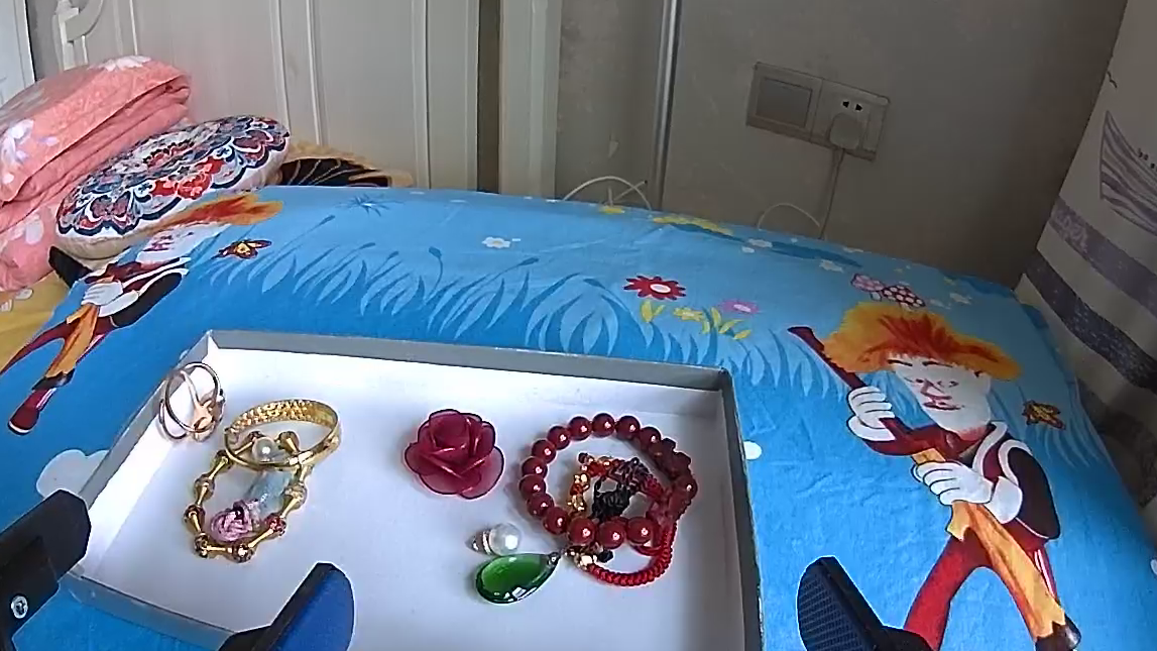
**Question:** gripper aperture needed for the red rose at (x=453, y=451)? Tell me briefly.
**Answer:** Around 4.4 cm, I'd say.

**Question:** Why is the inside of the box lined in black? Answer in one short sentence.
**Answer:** The inside of the box is actually white, not black.

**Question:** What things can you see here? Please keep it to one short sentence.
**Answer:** I see a shallow box of jewellery and ornaments on a blue cartoon-print cloth, with folded pink bedding, a round patterned cushion and a wall socket behind.

**Question:** Depth estimate for the green pendant at (x=512, y=575), please. Tell me briefly.
**Answer:** 23.9 cm.

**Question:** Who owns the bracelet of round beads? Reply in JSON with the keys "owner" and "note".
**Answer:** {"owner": null, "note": "The photo can't show who owns the bracelet."}

